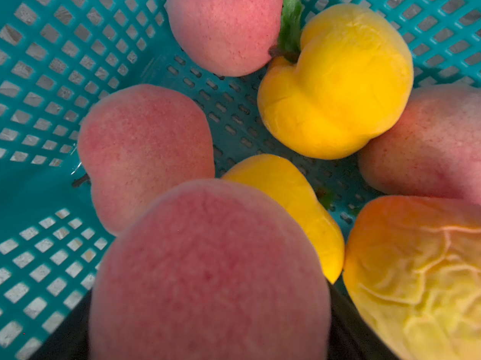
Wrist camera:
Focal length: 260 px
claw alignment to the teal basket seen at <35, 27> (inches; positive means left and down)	(3.2, -3.1)
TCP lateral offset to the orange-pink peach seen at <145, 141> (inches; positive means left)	1.3
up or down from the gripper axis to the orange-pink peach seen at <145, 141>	up
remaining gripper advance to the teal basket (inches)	2.6
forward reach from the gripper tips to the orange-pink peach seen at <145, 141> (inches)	1.7
